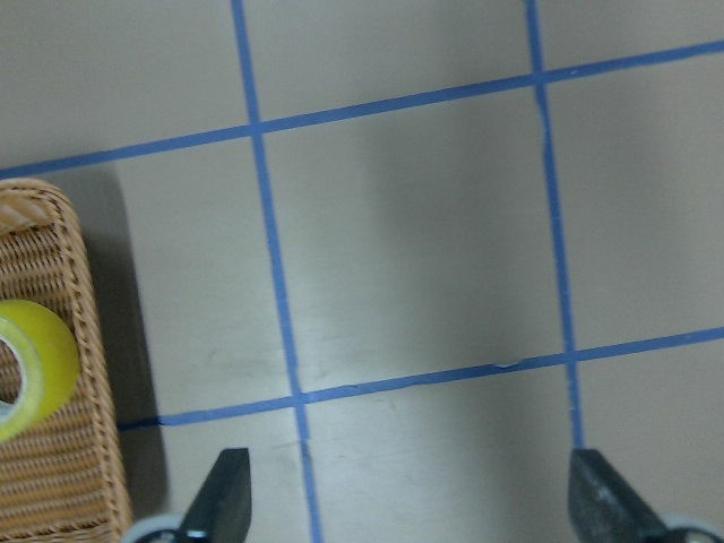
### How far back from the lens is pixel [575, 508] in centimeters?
Approx. 14.2 centimeters.

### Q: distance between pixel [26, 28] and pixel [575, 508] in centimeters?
Approx. 54.1 centimeters.

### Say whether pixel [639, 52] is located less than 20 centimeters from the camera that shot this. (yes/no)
No.

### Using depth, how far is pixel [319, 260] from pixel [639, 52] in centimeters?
Approx. 32.6 centimeters.

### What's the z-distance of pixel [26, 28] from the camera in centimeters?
Approx. 44.9 centimeters.

